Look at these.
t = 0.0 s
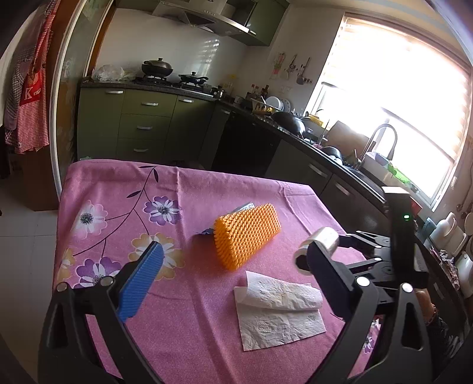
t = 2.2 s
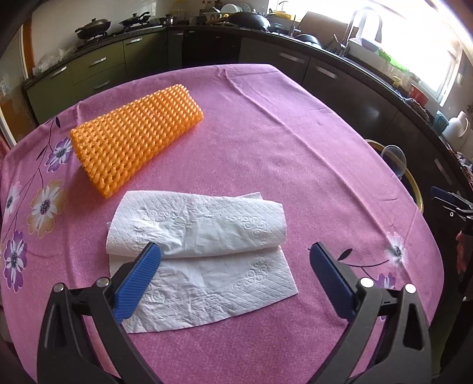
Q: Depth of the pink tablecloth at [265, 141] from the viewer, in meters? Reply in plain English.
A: Maybe 0.19 m.
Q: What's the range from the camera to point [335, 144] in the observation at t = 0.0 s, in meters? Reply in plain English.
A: I'd estimate 1.20 m.
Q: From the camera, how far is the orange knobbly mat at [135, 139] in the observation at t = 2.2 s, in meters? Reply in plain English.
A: I'd estimate 0.14 m.
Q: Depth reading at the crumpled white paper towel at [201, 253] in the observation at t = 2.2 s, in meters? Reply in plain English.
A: Around 0.11 m.
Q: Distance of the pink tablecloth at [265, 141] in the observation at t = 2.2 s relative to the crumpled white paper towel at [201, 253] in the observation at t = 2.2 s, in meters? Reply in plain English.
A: It comes to 0.14 m.
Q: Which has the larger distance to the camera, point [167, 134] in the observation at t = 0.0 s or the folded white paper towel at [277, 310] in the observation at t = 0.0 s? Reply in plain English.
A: That would be point [167, 134] in the observation at t = 0.0 s.
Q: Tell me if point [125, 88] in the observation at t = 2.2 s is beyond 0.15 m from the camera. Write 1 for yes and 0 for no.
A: 1
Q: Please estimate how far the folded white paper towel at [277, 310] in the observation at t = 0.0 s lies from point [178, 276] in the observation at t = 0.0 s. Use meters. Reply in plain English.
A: roughly 0.13 m
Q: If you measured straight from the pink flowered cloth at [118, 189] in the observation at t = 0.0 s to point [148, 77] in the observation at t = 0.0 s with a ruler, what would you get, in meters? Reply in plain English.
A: 1.62 m
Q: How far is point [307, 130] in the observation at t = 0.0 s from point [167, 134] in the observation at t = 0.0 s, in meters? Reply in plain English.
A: 1.22 m or so.
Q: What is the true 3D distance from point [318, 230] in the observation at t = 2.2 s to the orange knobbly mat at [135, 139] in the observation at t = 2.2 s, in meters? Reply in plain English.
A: Approximately 0.18 m.
